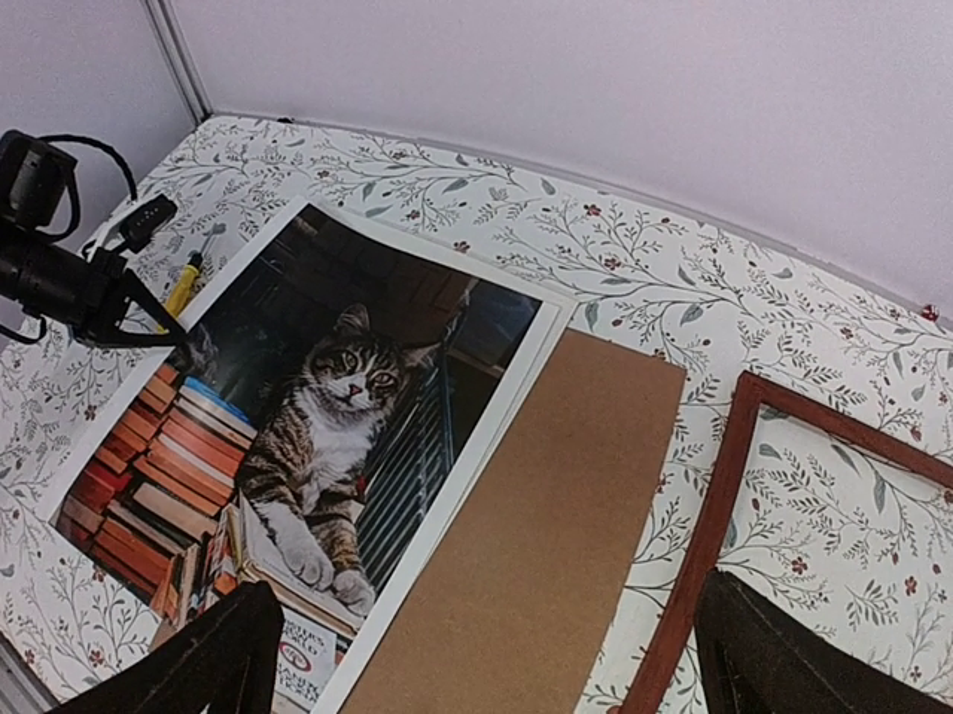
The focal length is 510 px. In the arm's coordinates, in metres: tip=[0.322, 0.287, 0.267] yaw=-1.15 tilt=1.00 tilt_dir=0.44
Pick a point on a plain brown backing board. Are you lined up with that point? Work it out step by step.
Plain brown backing board: pixel (498, 631)
Going straight down, the gripper lands at: (499, 631)
Error right in the image: about -0.001 m
Error up in the image: about 0.000 m
Image right, in the arm's axes = (cos(yaw), sin(yaw)) = (cos(-1.15), sin(-1.15)) = (0.408, -0.913)
Image up, in the arm's axes = (-sin(yaw), cos(yaw)) = (0.913, 0.408)
Move = error right * image right + error up * image up = -0.001 * (0.408, -0.913) + 0.000 * (0.913, 0.408) = (0.000, 0.001) m
Target = tip + move = (0.322, 0.287) + (0.000, 0.001) = (0.322, 0.288) m
Distance to move = sqrt(0.000^2 + 0.001^2) = 0.001 m
Lined up (within 0.02 m)? 0.001 < 0.02, so yes
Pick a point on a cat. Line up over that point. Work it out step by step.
Cat: pixel (300, 472)
Going straight down, the gripper lands at: (499, 631)
Error right in the image: about -0.151 m
Error up in the image: about 0.118 m
Image right, in the arm's axes = (cos(yaw), sin(yaw)) = (cos(-1.15), sin(-1.15)) = (0.408, -0.913)
Image up, in the arm's axes = (-sin(yaw), cos(yaw)) = (0.913, 0.408)
Move = error right * image right + error up * image up = -0.151 * (0.408, -0.913) + 0.118 * (0.913, 0.408) = (0.046, 0.186) m
Target = tip + move = (0.322, 0.287) + (0.046, 0.186) = (0.368, 0.473) m
Distance to move = sqrt(0.046^2 + 0.186^2) = 0.192 m
Lined up to begin with (within 0.02 m)? 0.192 >= 0.02, so no
